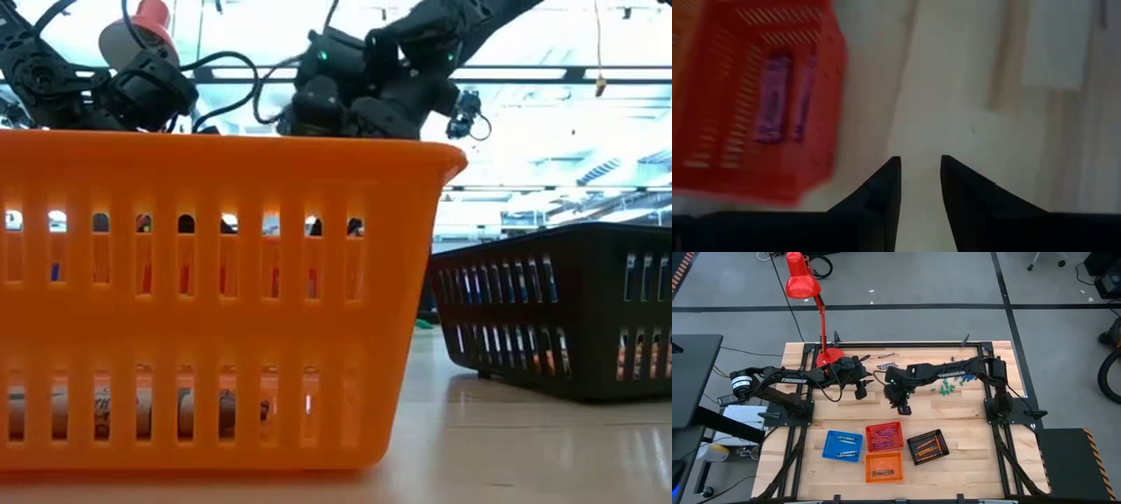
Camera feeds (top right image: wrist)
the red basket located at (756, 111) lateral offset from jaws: Left by 14.4 centimetres
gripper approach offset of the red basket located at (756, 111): 10.5 centimetres
